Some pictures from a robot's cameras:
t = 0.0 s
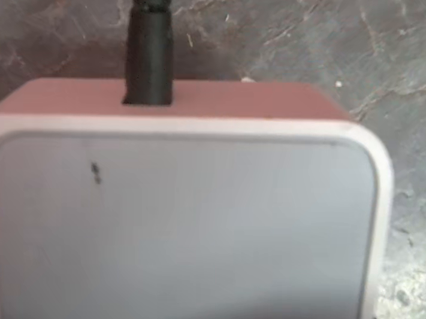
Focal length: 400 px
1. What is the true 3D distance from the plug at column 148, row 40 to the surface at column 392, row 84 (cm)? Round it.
9
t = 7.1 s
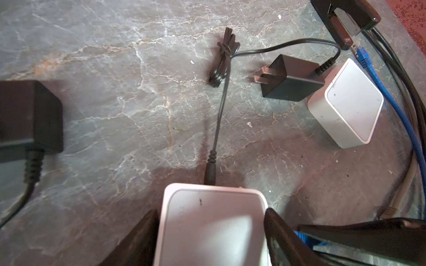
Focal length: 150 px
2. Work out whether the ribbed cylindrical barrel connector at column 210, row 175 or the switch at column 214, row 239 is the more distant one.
ribbed cylindrical barrel connector
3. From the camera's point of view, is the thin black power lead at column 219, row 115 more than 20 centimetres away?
no
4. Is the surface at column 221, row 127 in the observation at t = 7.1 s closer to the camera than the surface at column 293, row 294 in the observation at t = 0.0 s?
no
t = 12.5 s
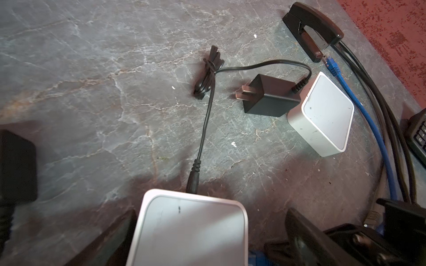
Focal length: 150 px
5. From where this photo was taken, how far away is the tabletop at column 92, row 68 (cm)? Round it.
13
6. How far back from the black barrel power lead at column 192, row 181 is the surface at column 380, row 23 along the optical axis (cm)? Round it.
33
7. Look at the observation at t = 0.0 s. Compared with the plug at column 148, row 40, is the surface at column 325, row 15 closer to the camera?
no
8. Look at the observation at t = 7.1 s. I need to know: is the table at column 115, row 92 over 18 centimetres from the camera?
no
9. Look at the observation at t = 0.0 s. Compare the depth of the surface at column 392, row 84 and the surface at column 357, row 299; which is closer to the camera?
surface at column 357, row 299
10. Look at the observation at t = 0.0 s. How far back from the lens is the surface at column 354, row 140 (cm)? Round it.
6
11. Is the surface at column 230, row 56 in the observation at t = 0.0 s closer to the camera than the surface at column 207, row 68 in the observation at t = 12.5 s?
yes
